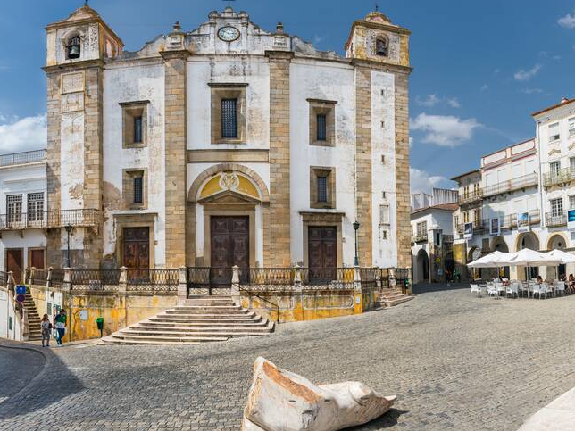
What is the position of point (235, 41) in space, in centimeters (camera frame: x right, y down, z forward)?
(-260, -867, 2661)

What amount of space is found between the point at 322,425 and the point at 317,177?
20.4 metres

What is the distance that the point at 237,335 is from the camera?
17910mm

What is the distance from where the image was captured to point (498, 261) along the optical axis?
24028mm

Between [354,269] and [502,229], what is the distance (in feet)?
73.5

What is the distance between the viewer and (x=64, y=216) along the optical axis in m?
26.9

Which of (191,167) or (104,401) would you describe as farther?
(191,167)

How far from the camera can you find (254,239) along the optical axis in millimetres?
26108

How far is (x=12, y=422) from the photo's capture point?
9.36m

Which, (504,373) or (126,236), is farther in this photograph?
(126,236)

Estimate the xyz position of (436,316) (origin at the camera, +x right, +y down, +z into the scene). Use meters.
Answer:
(5.10, 3.46, 18.19)

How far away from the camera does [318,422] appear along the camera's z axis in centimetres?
719

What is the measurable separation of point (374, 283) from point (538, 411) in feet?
55.0

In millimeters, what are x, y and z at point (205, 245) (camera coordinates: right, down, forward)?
(-3988, 1483, 25992)

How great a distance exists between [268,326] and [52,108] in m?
17.4

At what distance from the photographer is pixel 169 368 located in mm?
13215

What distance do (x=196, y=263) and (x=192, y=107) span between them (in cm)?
769

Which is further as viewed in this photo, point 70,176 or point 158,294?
point 70,176

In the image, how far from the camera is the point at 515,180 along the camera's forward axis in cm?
3897

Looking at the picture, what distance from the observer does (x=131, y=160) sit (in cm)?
2672

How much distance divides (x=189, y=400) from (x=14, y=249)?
23.5m

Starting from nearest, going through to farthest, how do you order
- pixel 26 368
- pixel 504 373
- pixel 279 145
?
pixel 504 373
pixel 26 368
pixel 279 145

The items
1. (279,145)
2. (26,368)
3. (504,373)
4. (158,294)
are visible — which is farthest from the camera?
(279,145)
